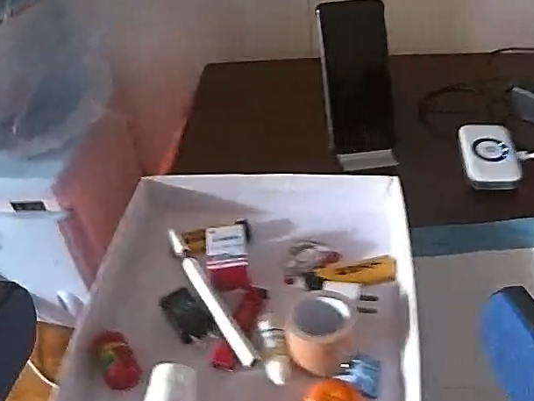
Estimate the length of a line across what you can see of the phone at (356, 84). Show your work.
True span ≈ 7.2 cm
Edge pixels: (323, 88), (390, 81)
Span in the image = √((390 − 323)² + (88 − 81)²) = 67 px
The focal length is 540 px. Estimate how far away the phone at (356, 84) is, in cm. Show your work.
Depth = focal length × true span ÷ span in the image = 540 × 7.2 ÷ 67 = 58.0 cm
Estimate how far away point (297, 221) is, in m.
0.516
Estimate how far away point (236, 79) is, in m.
0.763
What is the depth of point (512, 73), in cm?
70.1
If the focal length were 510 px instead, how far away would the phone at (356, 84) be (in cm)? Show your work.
Depth = focal length × true span ÷ span in the image = 510 × 7.2 ÷ 67 = 54.8 cm
